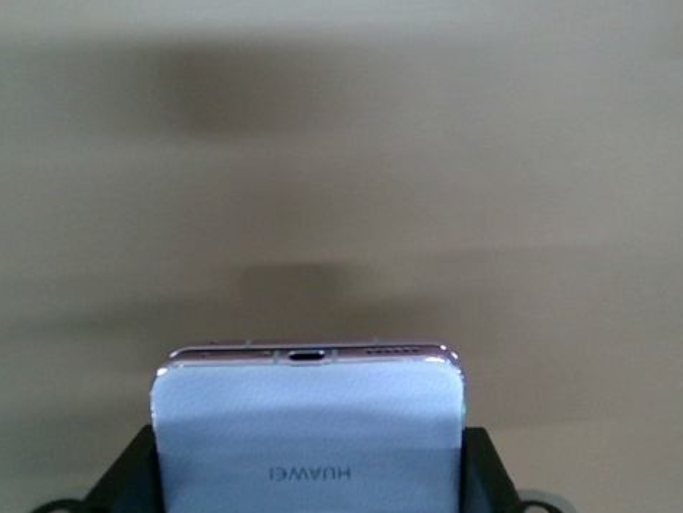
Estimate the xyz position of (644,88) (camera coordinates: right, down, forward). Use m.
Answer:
(0.112, -0.062, 0.201)

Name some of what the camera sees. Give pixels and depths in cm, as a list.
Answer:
- pale lavender-white phone [308, 461]: 13.4 cm

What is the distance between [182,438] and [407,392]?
0.054m

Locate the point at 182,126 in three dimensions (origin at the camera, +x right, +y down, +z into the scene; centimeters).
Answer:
(-5.4, -4.4, 18.8)

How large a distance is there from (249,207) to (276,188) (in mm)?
12

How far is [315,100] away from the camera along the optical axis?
0.621ft

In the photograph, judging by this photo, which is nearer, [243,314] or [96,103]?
[96,103]

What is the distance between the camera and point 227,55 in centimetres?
18.0

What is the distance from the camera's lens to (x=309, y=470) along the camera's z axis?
0.134m

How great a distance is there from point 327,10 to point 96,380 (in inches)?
6.44

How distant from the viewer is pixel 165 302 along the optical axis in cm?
21.2

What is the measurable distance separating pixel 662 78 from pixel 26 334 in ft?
0.833

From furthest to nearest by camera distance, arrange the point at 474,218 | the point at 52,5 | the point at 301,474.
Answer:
the point at 474,218 → the point at 52,5 → the point at 301,474

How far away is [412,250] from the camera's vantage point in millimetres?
216

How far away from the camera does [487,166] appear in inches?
8.11

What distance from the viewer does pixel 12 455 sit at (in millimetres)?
231

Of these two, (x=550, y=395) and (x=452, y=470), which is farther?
(x=550, y=395)

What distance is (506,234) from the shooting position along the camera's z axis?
0.218 m
